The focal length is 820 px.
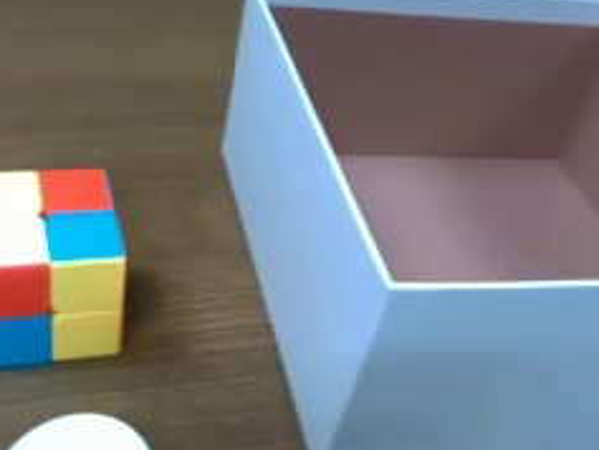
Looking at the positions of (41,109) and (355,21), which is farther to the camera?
(41,109)

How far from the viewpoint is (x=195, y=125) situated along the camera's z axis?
1.393ft

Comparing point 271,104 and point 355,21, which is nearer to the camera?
point 271,104

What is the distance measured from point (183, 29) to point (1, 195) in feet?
0.825

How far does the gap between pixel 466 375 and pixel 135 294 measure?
0.140m

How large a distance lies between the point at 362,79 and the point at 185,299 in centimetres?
14.2

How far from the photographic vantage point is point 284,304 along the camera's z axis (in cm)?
30.6

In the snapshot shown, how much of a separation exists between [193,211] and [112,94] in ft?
0.334

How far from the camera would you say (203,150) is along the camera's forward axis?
0.409m

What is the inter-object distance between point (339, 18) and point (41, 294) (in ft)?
0.613

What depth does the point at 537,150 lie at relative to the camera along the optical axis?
0.453m

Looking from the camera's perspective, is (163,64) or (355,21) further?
(163,64)

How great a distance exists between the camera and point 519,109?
1.417ft

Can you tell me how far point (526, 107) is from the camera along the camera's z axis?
43.2 cm

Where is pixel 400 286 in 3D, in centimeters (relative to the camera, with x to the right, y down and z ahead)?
(2.6, 1.6, 21.5)

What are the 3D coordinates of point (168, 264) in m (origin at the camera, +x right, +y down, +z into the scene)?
(-0.055, 0.017, 0.341)

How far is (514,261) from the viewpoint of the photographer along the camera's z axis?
1.263ft

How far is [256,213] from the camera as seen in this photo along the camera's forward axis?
349 mm

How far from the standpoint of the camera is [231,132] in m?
0.387

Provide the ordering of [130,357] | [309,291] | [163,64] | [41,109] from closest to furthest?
[309,291]
[130,357]
[41,109]
[163,64]

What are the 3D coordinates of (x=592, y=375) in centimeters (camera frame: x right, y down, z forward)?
(9.1, 4.7, 26.0)

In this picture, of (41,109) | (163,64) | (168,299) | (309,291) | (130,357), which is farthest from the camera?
(163,64)

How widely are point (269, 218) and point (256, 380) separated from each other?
65 millimetres
